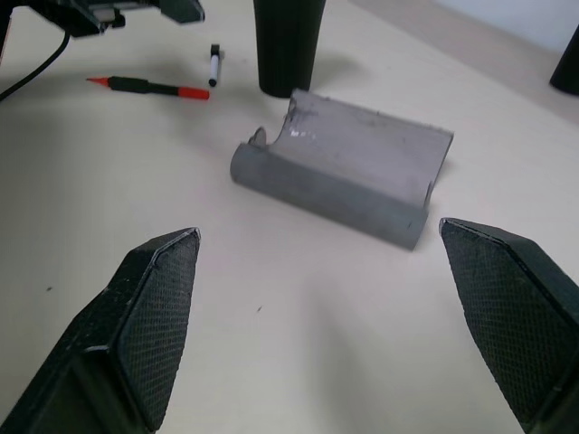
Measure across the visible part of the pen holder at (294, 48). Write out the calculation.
Real span ≈ 6.0 cm
Edges: (258, 48), (316, 48)
Apparent span = 316 − 258 = 58 px
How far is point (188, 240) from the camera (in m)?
0.090
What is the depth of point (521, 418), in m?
0.067
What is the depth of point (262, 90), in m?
0.398
